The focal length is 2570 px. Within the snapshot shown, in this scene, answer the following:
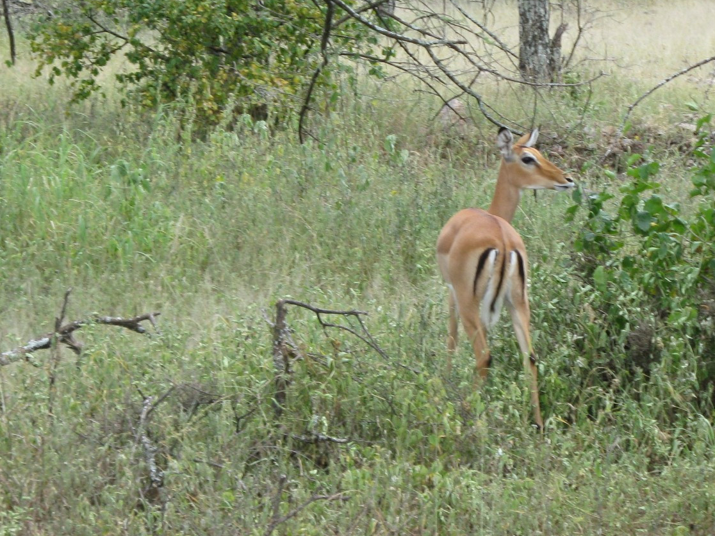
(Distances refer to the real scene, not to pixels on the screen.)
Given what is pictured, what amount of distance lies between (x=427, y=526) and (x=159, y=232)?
622 cm

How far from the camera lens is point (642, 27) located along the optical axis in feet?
103

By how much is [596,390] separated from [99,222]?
5.02 metres

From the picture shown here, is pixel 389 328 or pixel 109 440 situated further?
pixel 389 328

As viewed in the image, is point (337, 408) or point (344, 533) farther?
point (337, 408)

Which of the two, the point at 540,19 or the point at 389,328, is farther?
the point at 540,19

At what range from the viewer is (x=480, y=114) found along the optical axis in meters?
20.5

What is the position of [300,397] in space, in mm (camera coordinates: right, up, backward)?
(-226, -511, -10146)

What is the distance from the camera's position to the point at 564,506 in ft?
28.1

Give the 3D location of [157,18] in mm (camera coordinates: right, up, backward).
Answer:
(-1485, 1856, -19150)

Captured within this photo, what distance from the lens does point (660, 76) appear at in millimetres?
25049

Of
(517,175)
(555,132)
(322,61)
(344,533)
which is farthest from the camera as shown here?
(555,132)

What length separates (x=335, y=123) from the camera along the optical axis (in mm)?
18927

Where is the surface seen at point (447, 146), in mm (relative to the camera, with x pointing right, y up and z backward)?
(691, 934, -19681)

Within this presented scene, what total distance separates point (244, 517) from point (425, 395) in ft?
6.09

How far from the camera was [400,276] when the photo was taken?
1367cm

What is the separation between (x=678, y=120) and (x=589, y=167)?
3.81 m

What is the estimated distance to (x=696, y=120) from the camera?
71.2 feet

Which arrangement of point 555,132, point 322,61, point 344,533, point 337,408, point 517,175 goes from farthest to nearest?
1. point 555,132
2. point 322,61
3. point 517,175
4. point 337,408
5. point 344,533

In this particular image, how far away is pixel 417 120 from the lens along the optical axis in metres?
20.3

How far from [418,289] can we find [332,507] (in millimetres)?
4845

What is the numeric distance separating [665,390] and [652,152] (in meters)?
9.21

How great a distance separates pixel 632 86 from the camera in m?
23.5
